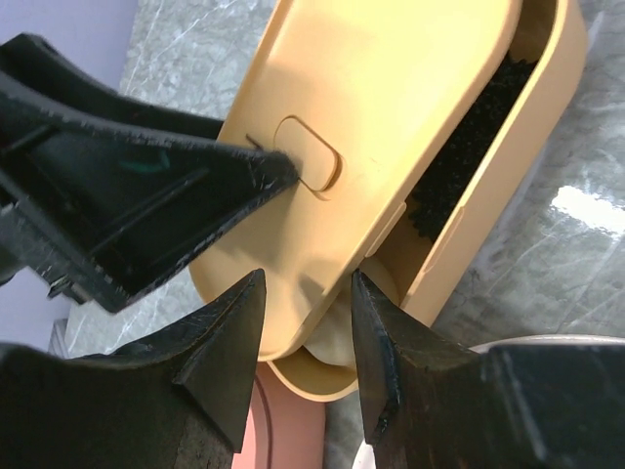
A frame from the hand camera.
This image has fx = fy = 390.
[request] dist the point at (588, 202) to the point at (86, 83) (millimetres)? No need to be exact. Format: JSON
[reply] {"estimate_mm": 215}
[request] Estimate the distance that separates the point at (281, 234) and the point at (486, 91). (in millimetres) No need to be exact. Format: JSON
[reply] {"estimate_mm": 97}
[request] How far off is the point at (86, 83) from whoever took this picture (millimetres)? No need to be exact. Format: JSON
[reply] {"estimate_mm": 175}
